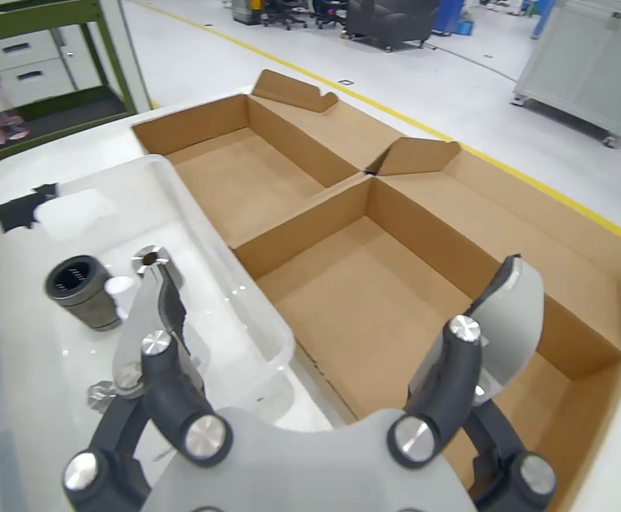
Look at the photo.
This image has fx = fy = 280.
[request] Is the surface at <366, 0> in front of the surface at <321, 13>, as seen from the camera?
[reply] Yes
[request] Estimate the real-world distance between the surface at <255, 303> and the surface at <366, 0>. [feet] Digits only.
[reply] 13.5
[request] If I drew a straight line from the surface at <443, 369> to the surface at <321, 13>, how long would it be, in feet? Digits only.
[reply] 17.0
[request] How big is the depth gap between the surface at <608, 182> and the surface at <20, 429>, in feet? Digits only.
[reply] 4.6
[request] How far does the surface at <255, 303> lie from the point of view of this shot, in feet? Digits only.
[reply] 0.7
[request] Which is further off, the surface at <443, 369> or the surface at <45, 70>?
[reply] surface at <45, 70>
